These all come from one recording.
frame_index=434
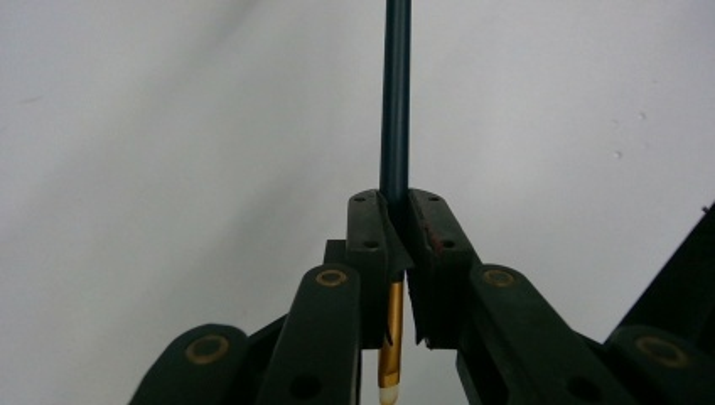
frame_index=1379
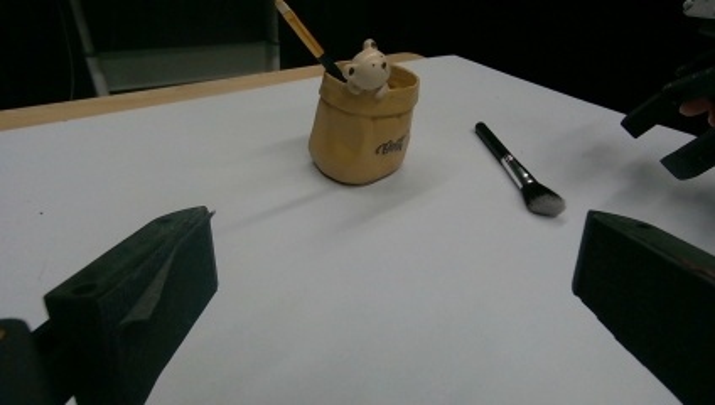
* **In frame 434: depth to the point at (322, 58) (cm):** 17
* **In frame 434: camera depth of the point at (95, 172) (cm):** 17
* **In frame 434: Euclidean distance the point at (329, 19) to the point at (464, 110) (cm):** 8
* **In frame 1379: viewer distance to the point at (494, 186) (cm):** 32
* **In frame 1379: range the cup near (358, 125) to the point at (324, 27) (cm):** 177
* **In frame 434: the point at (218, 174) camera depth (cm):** 17
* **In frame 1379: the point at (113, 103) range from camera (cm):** 40
